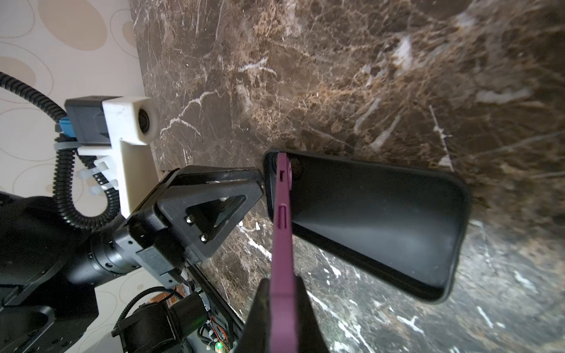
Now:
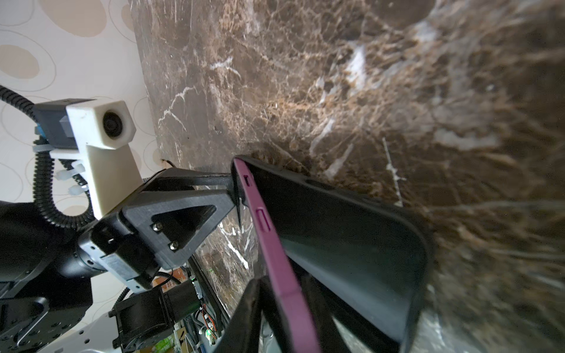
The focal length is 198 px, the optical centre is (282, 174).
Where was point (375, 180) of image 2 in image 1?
[422, 142]
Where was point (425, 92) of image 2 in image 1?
[466, 64]
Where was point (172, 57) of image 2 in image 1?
[188, 65]
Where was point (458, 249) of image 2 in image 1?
[502, 183]
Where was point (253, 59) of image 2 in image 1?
[293, 57]
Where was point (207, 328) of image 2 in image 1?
[217, 341]
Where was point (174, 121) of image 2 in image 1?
[185, 127]
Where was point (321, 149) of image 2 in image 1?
[366, 125]
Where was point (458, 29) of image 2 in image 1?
[492, 15]
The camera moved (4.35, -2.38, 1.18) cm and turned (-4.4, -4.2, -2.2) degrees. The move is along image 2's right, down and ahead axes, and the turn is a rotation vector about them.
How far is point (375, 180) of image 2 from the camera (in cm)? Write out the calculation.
Match in image 1: (422, 142)
Lens distortion: small
With the camera's turn undone = (422, 142) rotated by (4.4, 4.2, 2.2) degrees = (449, 130)
Shift in x = 449 - 375 = 74 px
Pixels from centre = 449 - 282 = 167 px
Depth = (focal length * move right - pixels from centre * move ahead) / shift = (198 * 4.35 - 167 * 1.18) / 74 = (861.3 - 197.06) / 74 = 664.24 / 74 = 9.0 cm
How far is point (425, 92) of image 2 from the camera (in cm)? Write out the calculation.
Match in image 1: (466, 64)
Lens distortion: small, but non-square pixels can throw off triangulation
Estimated depth ≈ 6.8 cm
